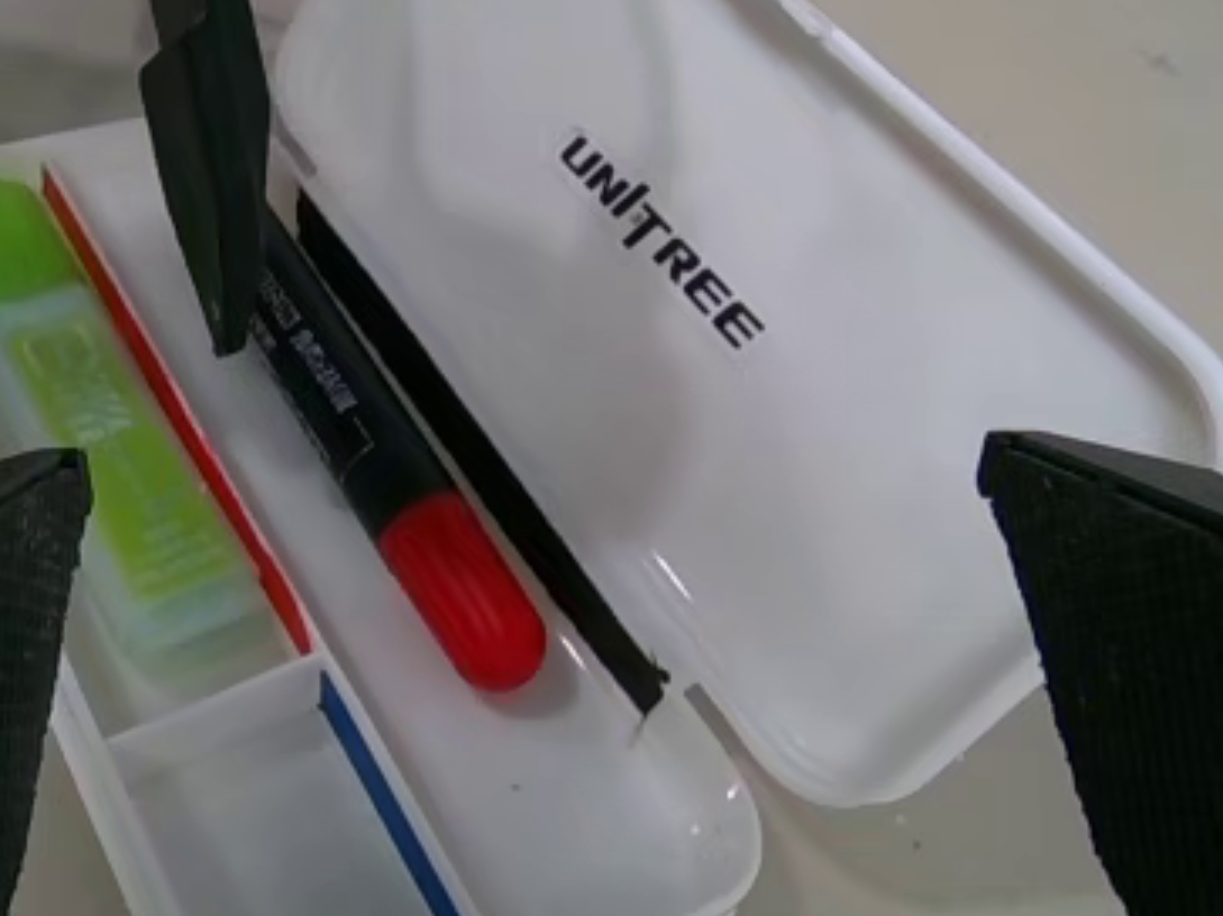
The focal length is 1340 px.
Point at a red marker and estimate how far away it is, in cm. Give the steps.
Pixel: (392, 479)
Edge pixels: (338, 486), (422, 431)
Size in the image = sqrt((422 - 338)^2 + (486 - 431)^2) = 100 px
Physical size: about 1.9 cm
Depth = focal length * physical size / size in the image = 1340 * 1.9 / 100 = 25.5 cm
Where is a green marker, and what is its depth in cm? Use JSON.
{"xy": [69, 378], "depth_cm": 25.1}
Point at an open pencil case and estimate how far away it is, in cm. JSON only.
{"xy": [793, 412], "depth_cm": 21.5}
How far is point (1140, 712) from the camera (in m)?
0.081
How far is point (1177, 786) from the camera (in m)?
0.076
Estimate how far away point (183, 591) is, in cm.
22.8
